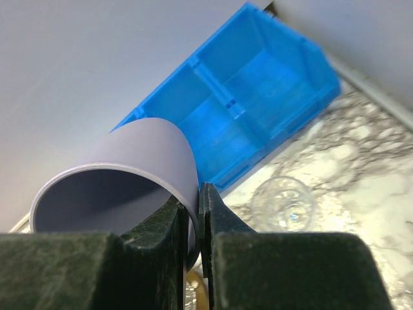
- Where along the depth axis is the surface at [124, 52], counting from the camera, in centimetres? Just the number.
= 56
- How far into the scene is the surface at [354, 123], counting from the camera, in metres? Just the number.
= 0.41
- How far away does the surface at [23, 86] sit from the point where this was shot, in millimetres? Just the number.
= 532
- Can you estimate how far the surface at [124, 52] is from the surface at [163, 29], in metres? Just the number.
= 0.10
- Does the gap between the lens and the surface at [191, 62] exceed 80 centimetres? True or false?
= False
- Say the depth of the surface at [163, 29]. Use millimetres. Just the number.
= 560
